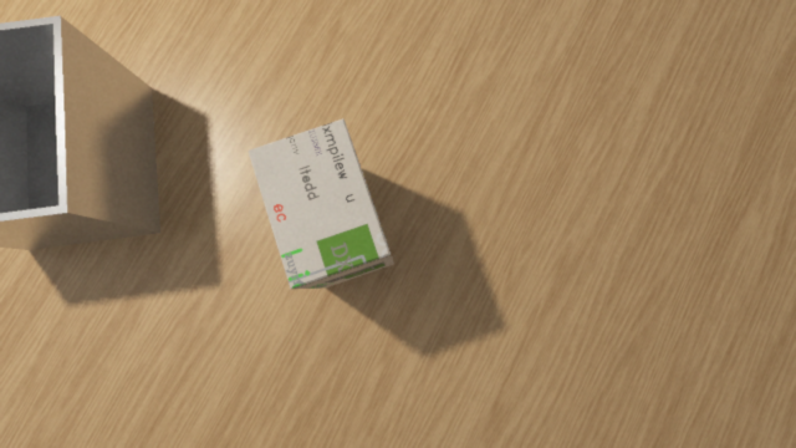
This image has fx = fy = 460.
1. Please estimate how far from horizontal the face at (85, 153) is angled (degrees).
90°
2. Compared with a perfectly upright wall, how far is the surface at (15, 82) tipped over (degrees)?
0°
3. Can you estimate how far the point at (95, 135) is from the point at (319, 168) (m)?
0.138m
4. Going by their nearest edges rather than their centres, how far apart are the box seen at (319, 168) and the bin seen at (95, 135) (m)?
0.093m
